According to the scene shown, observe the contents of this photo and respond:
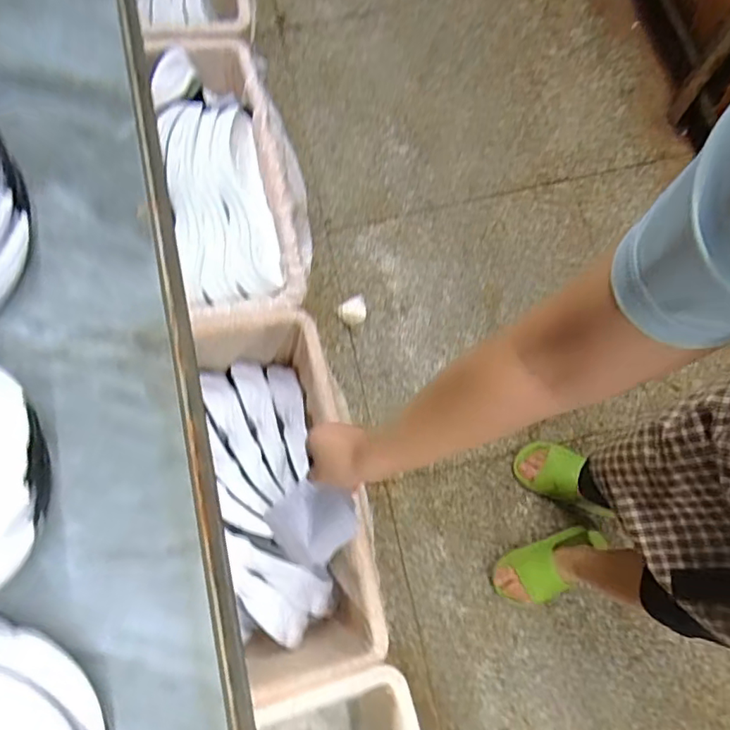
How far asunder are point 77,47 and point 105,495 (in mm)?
275

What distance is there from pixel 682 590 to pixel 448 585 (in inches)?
22.55

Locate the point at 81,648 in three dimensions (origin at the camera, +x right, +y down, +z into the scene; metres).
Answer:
(-0.128, 0.128, 0.246)

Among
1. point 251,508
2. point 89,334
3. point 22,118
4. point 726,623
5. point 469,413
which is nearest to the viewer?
point 89,334

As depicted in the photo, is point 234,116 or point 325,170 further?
point 325,170

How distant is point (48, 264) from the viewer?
0.297 metres

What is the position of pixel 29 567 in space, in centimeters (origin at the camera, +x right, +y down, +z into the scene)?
(-15.7, 9.5, 25.5)

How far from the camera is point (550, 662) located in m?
1.083

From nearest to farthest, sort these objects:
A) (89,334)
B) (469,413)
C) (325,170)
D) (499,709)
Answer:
(89,334) < (469,413) < (499,709) < (325,170)

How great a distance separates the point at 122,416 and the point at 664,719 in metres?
1.238

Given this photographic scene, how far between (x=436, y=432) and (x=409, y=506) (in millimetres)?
753

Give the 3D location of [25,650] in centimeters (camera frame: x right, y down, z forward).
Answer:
(-14.1, 11.8, 22.6)

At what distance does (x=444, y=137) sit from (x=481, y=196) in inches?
7.32

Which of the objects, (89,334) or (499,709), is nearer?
(89,334)

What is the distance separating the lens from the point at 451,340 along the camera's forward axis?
1.263 metres

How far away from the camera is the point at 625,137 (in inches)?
53.13

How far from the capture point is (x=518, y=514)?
114.9 cm

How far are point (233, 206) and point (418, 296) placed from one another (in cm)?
60.9

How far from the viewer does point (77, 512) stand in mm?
264

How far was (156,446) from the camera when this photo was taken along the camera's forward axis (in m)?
0.275

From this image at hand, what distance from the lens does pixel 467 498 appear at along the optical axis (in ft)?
3.776

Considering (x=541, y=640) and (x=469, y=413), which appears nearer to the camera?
(x=469, y=413)

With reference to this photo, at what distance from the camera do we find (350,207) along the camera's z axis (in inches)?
52.04
